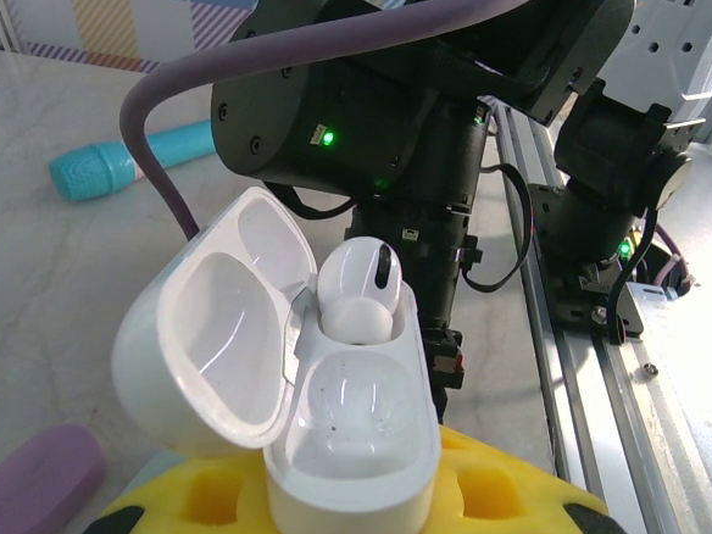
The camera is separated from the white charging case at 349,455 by 6.5 centimeters.
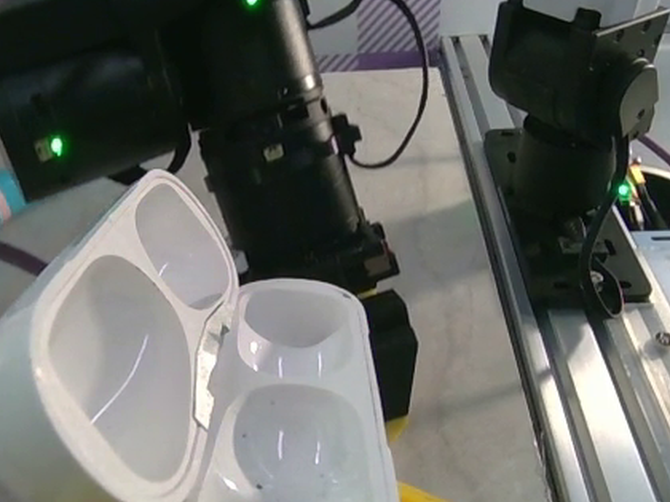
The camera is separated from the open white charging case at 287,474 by 6.4 centimeters.
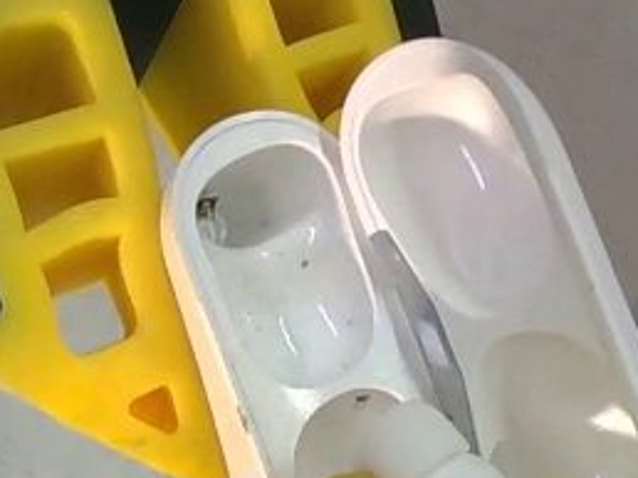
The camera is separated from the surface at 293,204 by 10.7 centimeters.
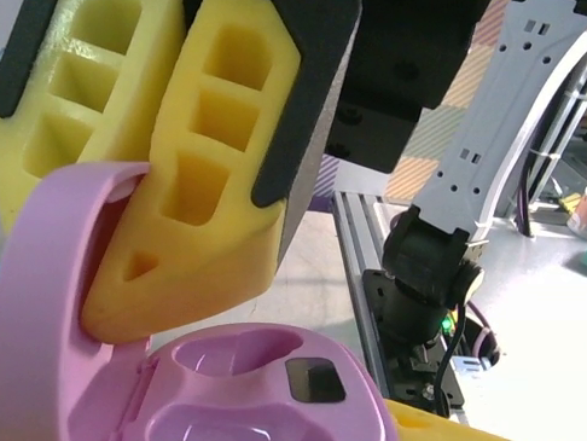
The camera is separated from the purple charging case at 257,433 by 6.5 centimeters.
